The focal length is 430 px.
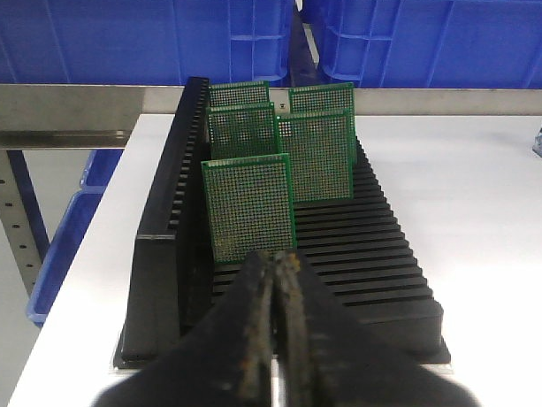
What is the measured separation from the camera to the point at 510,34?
53.8 cm

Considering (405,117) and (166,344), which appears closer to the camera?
(166,344)

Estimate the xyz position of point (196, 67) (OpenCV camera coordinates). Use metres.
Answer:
(-0.094, -0.172, 0.543)

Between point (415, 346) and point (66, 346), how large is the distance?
0.712ft

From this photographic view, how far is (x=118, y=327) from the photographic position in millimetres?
292

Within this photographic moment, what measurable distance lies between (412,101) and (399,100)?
0.019m

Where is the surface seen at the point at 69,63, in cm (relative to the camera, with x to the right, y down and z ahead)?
(-24.7, -17.2, 52.8)

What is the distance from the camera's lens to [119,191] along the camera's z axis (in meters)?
0.417

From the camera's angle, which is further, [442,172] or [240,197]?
[442,172]

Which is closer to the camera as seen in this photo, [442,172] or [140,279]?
[140,279]

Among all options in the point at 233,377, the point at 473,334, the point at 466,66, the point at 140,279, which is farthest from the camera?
the point at 466,66

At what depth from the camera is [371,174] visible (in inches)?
15.51

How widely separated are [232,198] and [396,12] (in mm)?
352

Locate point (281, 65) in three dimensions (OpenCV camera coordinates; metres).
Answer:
(0.014, -0.180, 0.561)

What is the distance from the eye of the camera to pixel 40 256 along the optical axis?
86.5cm

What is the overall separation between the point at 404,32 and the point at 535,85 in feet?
0.705

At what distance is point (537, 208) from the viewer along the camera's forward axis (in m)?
0.421

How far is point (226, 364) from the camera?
0.220ft

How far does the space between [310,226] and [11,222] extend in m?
0.695

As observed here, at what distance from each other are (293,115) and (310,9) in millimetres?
431

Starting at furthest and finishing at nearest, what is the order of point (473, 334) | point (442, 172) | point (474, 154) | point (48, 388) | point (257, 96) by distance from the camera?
point (474, 154), point (442, 172), point (257, 96), point (473, 334), point (48, 388)

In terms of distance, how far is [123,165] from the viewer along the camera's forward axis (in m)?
0.455

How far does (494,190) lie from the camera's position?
44.4cm
